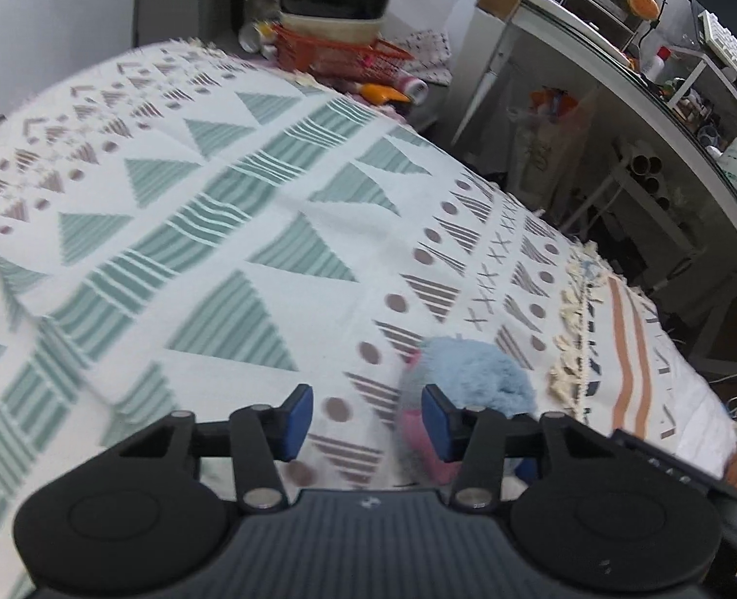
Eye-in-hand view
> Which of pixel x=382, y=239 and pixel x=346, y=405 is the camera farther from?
pixel x=382, y=239
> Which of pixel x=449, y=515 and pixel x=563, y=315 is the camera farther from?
pixel x=563, y=315
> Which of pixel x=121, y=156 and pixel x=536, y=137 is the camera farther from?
pixel x=536, y=137
